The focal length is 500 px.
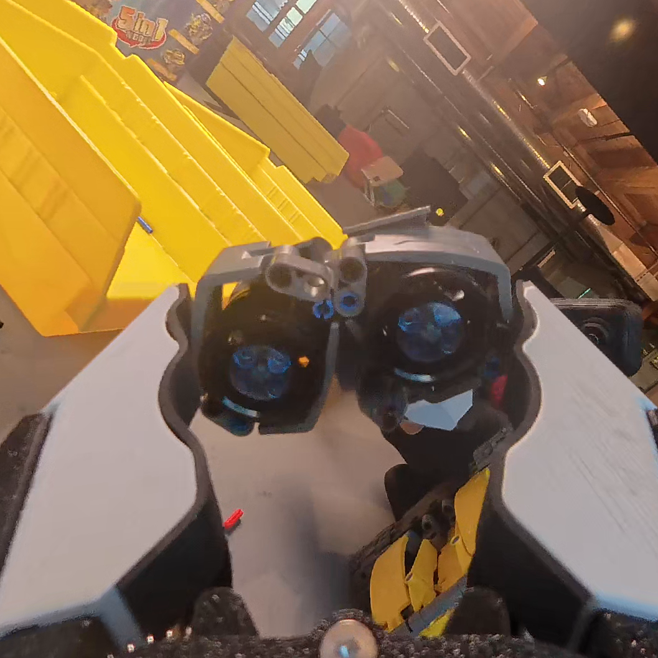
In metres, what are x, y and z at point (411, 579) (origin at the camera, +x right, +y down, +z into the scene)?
(0.044, 0.130, 0.256)

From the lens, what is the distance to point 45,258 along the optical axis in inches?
10.74

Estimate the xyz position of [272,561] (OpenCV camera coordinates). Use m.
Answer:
(-0.030, 0.132, 0.284)

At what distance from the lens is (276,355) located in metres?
0.12

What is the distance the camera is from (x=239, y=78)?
96.7 centimetres

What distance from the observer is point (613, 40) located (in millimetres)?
3395

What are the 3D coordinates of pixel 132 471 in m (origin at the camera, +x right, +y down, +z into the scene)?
(-0.030, 0.022, 0.079)

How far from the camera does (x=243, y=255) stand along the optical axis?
0.12 meters

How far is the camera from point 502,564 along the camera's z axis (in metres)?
0.07

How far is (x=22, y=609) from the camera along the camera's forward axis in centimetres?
6.2

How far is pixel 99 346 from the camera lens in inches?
12.42

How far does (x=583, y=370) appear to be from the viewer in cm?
9.6
